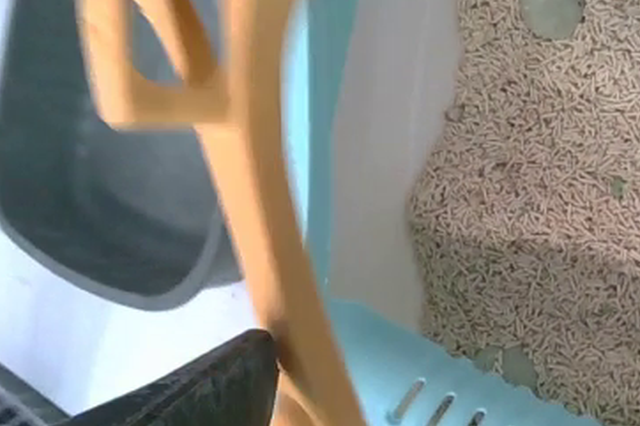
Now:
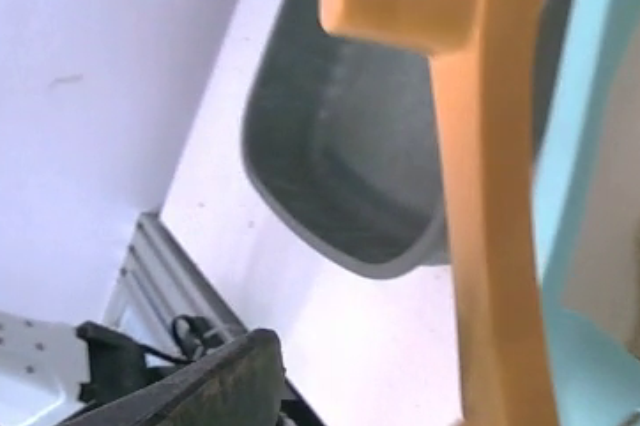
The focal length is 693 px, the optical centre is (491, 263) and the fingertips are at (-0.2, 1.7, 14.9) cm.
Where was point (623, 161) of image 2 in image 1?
[375, 149]
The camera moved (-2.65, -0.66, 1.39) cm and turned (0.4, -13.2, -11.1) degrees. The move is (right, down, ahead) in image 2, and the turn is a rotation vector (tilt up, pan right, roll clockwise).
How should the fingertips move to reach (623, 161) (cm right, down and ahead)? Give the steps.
Match in image 1: (375, 149)
Lens distortion: small
Without the rotation = (375, 149) rotated by (-0.4, 13.2, 11.1) degrees = (558, 150)
Parallax in x = 558 − 623 = -65 px
Pixels from centre = 558 − 491 = 67 px
Depth = (focal length × move right − pixels from centre × move ahead) ÷ parallax = (693 × (-2.65) − 67 × 1.39) ÷ (-65) = (-1836.45 − 93.13) ÷ (-65) = -1929.58 ÷ (-65) = 29.7 cm
Right of the camera = (x − centre x) × depth ÷ focal length = (623 − 491) × 29.7 ÷ 693 = 5.7 cm
Down from the camera = (y − centre y) × depth ÷ focal length = (161 − 263) × 29.7 ÷ 693 = -4.4 cm
From the fingertips = (right, down, depth) − fingertips = (5.7, -4.4, 29.7) − (-0.2, 1.7, 14.9) = (5.9, -6.1, 14.8) cm
Between the fingers? no
